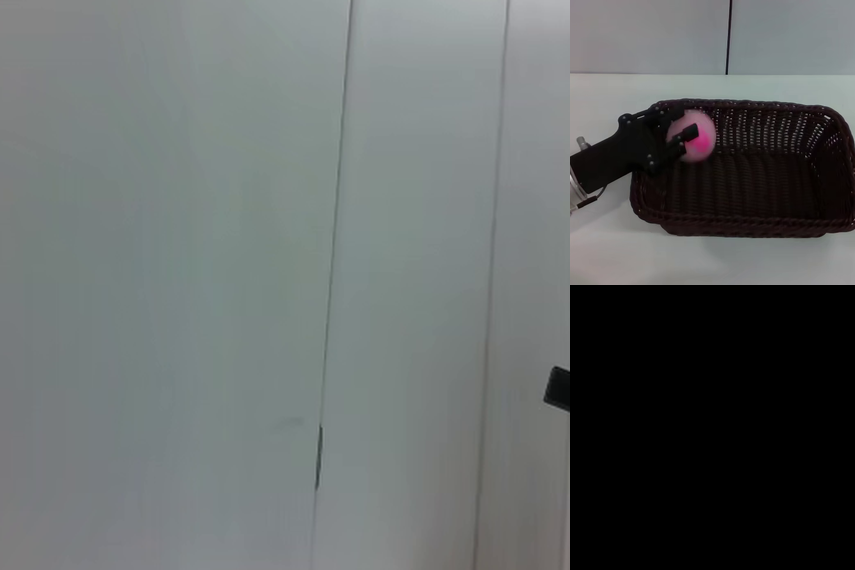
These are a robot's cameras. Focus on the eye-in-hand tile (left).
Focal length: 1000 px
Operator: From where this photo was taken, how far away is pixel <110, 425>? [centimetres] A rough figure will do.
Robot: 46 cm
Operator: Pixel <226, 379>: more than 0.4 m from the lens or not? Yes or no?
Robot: Yes
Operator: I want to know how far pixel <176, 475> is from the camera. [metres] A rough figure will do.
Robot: 0.51 m
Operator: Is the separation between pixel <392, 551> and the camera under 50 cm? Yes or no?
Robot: No
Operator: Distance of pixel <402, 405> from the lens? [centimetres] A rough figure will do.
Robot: 78 cm
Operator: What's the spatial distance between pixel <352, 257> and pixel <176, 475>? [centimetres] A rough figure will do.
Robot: 22 cm
